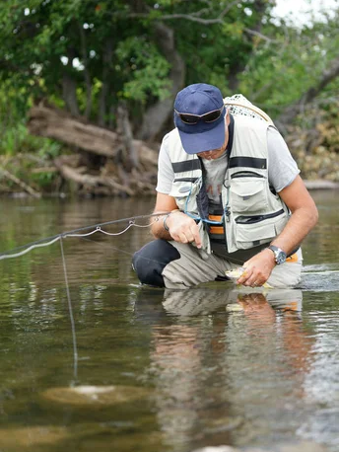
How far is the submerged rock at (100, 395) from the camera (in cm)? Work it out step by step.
Edges: (42, 395), (146, 395)
Physical size: about 31.5 cm
Size in pixels = 146 - 42 = 104 px
Focal length: about 980 px
Depth = focal length * physical size / size in pixels = 980 * 31.5 / 104 = 296.8 cm
